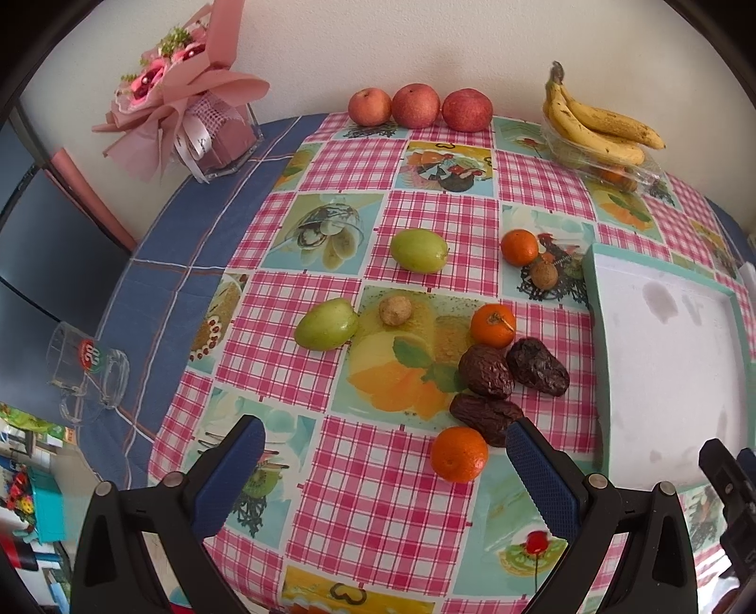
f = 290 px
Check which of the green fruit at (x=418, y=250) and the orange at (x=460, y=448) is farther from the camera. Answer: green fruit
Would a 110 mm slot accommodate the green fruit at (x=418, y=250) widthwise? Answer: Yes.
